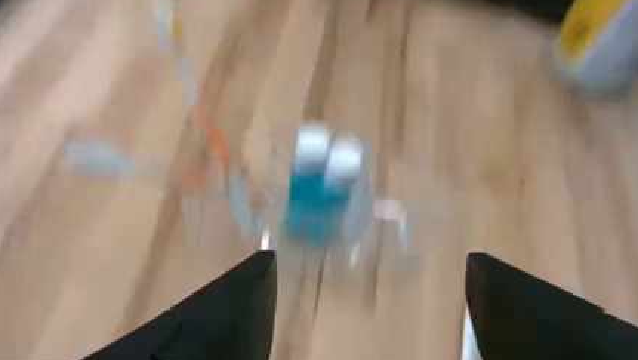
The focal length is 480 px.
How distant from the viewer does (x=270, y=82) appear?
1.572 feet

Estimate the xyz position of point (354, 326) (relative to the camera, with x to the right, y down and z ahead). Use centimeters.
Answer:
(2.6, 10.9, 35.4)

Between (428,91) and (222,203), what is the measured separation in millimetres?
254

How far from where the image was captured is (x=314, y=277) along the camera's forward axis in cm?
37.0

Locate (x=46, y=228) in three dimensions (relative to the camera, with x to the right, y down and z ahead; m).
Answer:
(-0.202, 0.036, 0.358)

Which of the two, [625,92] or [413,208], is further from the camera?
[625,92]

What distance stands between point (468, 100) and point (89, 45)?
38.8 centimetres

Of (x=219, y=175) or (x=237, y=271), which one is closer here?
(x=237, y=271)

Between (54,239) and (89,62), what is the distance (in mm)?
185

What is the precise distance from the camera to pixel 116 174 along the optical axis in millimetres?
393

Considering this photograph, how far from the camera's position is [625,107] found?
550 millimetres

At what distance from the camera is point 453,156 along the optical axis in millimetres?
464

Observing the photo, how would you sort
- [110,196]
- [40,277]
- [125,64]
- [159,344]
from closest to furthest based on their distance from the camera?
[159,344]
[40,277]
[110,196]
[125,64]

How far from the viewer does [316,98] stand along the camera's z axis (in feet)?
1.566

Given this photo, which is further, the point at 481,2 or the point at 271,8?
the point at 481,2

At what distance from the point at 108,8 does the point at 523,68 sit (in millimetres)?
464

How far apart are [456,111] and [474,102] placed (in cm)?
2.8

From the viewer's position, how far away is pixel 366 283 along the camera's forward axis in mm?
374

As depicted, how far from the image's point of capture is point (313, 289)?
365 mm

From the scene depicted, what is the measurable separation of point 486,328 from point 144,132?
382mm

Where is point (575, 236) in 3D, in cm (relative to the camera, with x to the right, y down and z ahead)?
(23.5, 5.2, 43.2)

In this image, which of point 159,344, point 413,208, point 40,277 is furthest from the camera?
point 413,208

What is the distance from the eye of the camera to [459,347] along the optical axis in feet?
1.171
